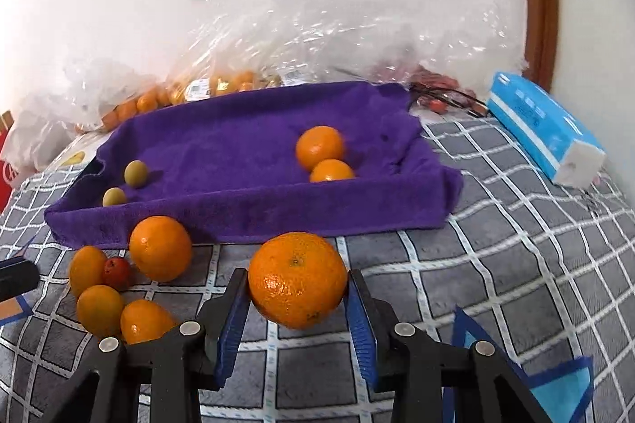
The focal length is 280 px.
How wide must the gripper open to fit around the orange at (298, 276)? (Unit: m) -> 0.038 metres
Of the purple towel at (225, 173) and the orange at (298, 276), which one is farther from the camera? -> the purple towel
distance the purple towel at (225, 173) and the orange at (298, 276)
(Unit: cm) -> 16.9 centimetres
